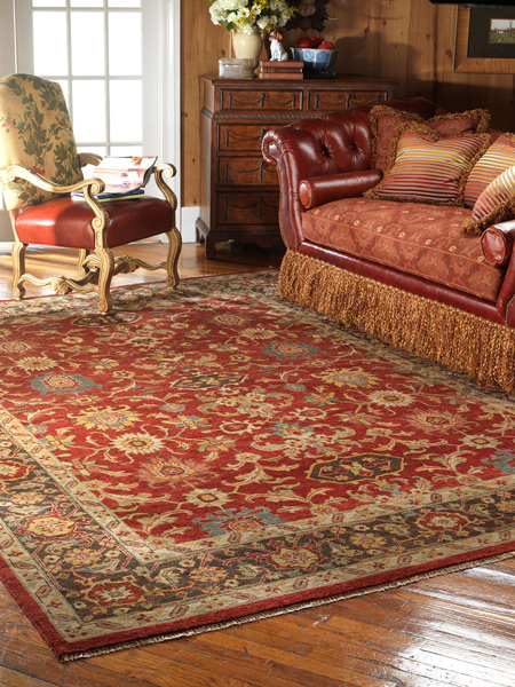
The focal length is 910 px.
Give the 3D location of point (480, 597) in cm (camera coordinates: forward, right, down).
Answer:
(231, 56, 64)

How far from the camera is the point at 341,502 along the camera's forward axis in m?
2.77

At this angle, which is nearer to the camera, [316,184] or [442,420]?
[442,420]

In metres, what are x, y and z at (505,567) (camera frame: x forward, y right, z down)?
(2.45, 0.67, 0.60)

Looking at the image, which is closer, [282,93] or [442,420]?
[442,420]

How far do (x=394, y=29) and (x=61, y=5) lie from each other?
2.27 meters

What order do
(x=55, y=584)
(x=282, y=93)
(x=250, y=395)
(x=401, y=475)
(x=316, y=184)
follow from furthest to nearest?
(x=282, y=93) > (x=316, y=184) > (x=250, y=395) > (x=401, y=475) > (x=55, y=584)

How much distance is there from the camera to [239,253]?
6.23 m

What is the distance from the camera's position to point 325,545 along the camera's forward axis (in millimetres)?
2520

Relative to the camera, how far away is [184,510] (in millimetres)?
2697

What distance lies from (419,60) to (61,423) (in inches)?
168

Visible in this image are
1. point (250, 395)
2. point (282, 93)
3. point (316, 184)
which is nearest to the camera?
point (250, 395)

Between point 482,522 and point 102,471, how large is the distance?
1202 mm

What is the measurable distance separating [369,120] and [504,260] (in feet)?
6.00

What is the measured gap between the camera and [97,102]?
246 inches

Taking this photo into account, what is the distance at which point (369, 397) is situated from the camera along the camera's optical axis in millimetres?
3643

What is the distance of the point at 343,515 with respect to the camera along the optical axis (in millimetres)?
2689

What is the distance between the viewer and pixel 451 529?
2.62 m

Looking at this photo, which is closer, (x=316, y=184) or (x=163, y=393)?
(x=163, y=393)

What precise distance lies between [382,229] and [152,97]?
2672 mm

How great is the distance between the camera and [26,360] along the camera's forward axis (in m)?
4.00

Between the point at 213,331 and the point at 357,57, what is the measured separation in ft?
9.44

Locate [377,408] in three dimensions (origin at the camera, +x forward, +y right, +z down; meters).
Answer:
(3.54, 0.46, 0.25)
